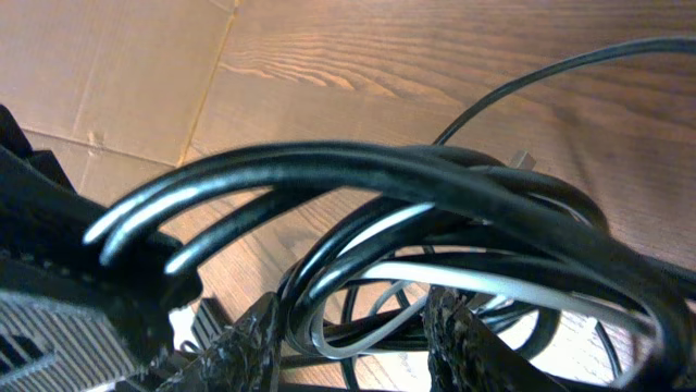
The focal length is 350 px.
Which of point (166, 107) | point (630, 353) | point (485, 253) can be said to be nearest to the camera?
point (485, 253)

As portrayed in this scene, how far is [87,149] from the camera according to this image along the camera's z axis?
2.393 feet

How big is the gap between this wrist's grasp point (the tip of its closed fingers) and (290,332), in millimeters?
20

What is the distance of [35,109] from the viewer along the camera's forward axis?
2.158ft

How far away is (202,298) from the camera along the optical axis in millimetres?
605

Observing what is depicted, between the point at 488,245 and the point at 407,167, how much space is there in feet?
0.128

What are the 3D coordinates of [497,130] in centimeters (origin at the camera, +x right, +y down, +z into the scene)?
(13.1, -5.5, 30.1)

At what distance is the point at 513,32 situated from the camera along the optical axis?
12.15 inches

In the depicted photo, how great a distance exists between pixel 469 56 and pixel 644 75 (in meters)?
0.140

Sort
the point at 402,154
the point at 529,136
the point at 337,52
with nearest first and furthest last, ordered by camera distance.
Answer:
the point at 402,154, the point at 529,136, the point at 337,52

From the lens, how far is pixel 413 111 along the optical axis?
1.217 ft

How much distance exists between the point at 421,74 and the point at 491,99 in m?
0.090

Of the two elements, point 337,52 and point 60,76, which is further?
point 60,76

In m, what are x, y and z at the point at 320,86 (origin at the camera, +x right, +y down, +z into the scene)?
(-0.035, -0.153, 0.501)

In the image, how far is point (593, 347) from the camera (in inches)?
8.88

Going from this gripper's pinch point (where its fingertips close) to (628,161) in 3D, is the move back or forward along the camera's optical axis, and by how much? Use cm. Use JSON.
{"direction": "forward", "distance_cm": 13.8}

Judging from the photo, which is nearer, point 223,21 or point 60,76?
point 60,76

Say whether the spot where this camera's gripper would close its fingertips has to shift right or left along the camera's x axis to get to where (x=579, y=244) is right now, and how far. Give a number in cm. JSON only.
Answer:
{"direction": "right", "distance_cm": 5.1}

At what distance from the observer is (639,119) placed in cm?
23.2

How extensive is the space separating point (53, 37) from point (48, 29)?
0.013 meters

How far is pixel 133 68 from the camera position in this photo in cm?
73.0

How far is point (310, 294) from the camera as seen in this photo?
0.325ft

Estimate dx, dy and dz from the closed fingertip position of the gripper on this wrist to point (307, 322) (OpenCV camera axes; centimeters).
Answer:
(-1.1, 0.3, 1.0)

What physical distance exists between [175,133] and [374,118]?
0.599m

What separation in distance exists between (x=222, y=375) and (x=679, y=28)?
32.2 cm

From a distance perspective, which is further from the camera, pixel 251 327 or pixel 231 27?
pixel 231 27

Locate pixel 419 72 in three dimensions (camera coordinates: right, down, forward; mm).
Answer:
(79, -130, 375)
